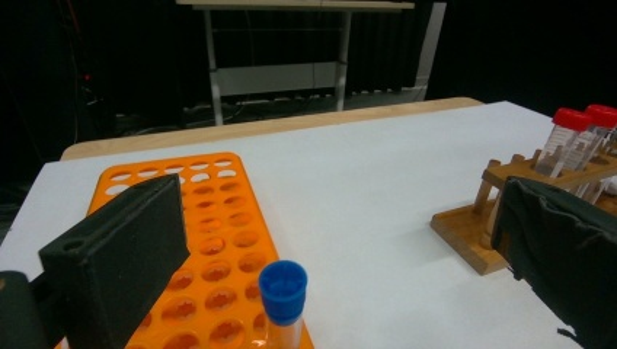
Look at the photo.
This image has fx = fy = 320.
- the blue cap z distance from camera: 4 inches.
- the blue cap longest visible dimension: 1 inch.
- farther from lens, the orange rack at (207, 314) or the wooden rack at (462, 224): The wooden rack.
